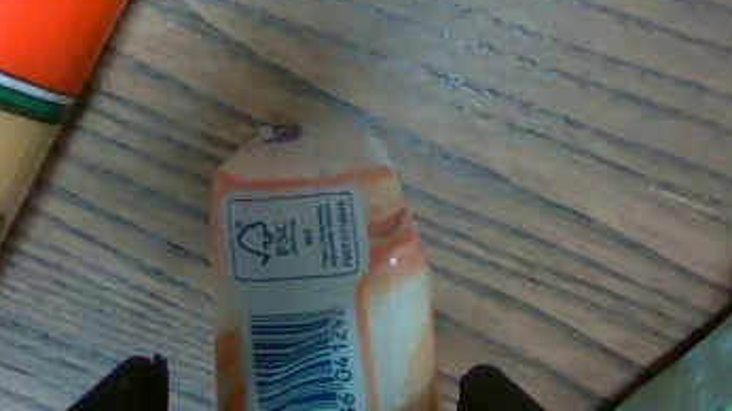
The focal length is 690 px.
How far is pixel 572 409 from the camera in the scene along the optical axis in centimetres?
15.0

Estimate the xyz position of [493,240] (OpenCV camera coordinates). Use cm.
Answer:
(2.6, 0.7, 14.4)

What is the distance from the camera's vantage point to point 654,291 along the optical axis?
0.149 m

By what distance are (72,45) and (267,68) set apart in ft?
0.125

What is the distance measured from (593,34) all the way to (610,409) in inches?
3.06

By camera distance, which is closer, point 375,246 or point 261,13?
point 375,246

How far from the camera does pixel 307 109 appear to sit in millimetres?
136

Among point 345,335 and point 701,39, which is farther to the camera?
point 701,39

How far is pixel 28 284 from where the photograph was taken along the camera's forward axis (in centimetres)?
13.5

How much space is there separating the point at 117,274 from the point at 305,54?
0.191 feet

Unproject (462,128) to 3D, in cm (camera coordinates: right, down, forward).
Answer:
(1.9, -1.6, 14.0)

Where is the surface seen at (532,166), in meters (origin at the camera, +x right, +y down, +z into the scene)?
(0.034, -0.008, 0.143)

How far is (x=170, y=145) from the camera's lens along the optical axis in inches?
5.27

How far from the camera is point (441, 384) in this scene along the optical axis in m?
0.146

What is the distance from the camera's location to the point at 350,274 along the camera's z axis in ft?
0.287

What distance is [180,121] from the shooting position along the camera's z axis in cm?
13.3

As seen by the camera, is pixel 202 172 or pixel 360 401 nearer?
pixel 360 401

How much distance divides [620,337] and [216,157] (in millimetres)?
91

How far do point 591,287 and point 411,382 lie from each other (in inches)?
2.63

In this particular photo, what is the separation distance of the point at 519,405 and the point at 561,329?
7.1 cm

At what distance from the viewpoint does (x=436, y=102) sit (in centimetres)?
13.9
